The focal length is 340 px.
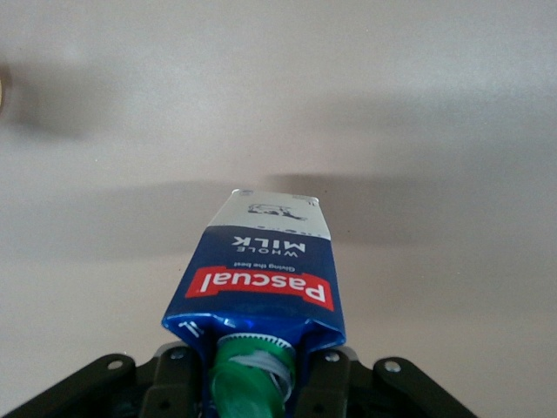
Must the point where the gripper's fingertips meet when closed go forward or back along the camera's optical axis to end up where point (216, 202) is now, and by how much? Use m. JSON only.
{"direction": "forward", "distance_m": 0.236}

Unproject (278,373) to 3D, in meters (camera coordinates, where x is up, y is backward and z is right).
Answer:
(-0.052, -0.109, -0.001)

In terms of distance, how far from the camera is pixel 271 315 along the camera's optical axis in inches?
4.40

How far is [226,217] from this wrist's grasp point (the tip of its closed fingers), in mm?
66

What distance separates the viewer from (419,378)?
0.10 m

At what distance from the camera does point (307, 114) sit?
369 millimetres

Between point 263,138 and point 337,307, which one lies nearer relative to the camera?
point 337,307

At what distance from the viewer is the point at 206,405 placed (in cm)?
11.3

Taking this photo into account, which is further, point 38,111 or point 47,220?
point 47,220

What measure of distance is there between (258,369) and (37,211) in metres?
0.41

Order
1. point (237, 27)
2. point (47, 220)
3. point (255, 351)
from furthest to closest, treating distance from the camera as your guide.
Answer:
point (47, 220) → point (237, 27) → point (255, 351)

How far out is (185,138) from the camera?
1.237ft

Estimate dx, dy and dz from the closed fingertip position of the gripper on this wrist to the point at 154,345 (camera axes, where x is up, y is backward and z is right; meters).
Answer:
(-0.121, -0.299, -0.165)

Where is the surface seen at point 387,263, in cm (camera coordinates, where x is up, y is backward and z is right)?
(-6.4, -42.5, 13.4)

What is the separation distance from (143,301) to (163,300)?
27 mm

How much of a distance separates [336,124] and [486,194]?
0.20 metres

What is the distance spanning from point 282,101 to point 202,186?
0.437ft

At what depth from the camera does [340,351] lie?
0.12 meters

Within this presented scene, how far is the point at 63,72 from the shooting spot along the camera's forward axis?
355mm

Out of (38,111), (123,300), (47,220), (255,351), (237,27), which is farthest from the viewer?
(123,300)

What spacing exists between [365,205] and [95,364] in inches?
13.35

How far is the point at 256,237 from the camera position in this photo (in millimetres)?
163

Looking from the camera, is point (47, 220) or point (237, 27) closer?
point (237, 27)

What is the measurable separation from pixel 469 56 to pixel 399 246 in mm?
222

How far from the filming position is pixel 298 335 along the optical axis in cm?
11.4

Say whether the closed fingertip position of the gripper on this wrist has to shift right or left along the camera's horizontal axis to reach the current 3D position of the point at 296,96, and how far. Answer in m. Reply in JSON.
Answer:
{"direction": "right", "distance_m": 0.027}

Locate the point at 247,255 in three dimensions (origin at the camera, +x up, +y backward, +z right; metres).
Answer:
(-0.018, -0.145, -0.014)
